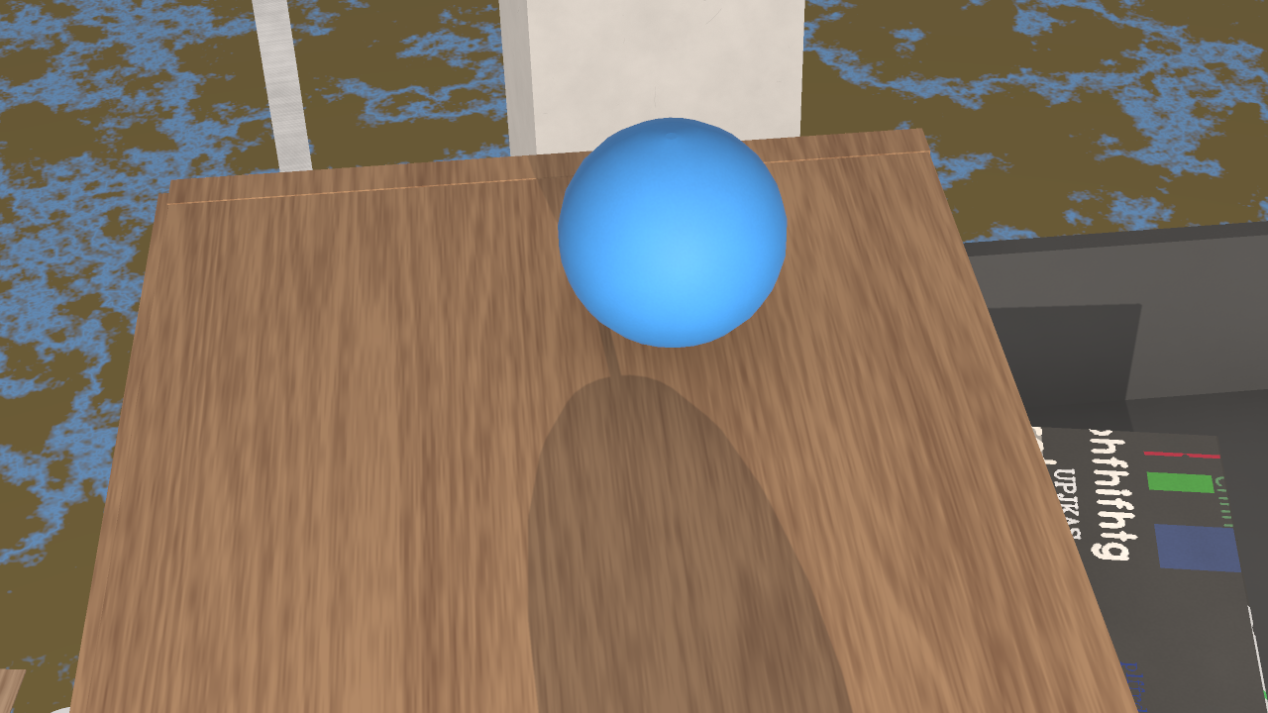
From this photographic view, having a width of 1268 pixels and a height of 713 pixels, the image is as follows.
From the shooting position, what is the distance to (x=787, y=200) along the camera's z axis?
2.112 ft

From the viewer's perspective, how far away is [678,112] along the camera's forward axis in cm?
190.8

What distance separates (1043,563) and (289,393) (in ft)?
0.721

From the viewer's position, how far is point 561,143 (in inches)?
74.86

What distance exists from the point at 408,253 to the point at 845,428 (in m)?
0.158

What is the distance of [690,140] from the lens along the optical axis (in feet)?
1.811

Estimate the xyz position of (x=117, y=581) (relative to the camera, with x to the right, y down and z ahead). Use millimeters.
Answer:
(-135, 59, 516)

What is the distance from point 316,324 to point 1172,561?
260 millimetres

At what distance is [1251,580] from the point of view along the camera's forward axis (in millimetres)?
648

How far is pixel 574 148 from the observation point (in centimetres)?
190.8

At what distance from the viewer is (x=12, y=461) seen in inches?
85.61

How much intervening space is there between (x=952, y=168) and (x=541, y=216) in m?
1.998

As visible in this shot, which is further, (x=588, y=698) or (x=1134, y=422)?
(x=1134, y=422)

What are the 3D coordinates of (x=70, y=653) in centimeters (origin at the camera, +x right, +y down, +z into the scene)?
(-55.8, 29.4, 195.2)

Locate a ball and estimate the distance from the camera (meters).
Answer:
(672, 233), 0.540 meters

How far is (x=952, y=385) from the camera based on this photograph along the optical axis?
569 millimetres

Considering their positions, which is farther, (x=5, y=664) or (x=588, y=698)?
(x=5, y=664)

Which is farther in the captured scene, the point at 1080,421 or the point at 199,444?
the point at 1080,421
